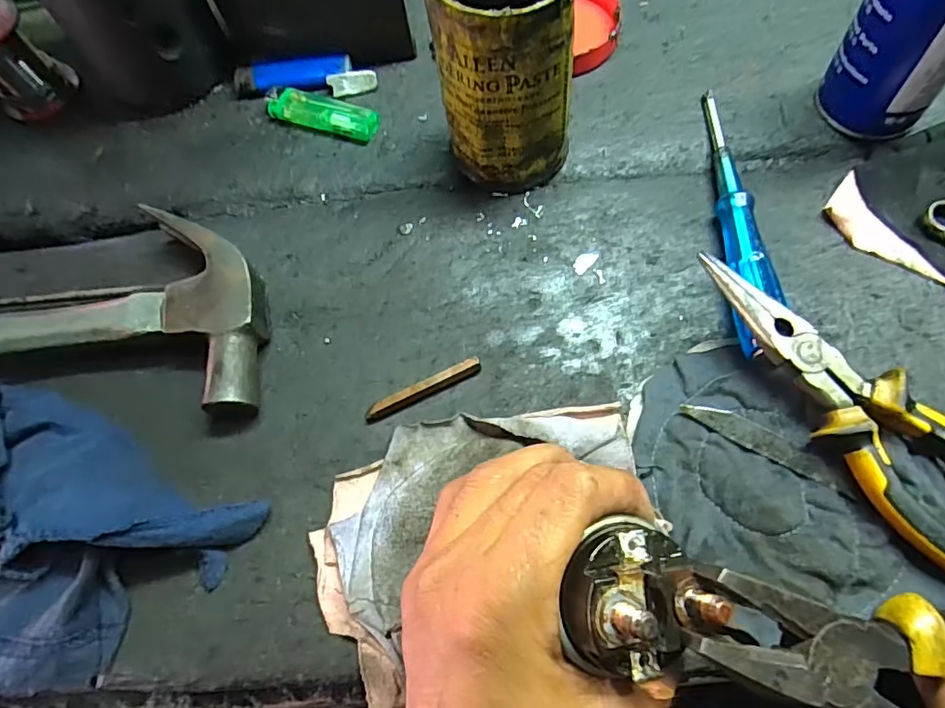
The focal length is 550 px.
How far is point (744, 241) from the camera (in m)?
0.31
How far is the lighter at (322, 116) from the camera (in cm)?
37.2
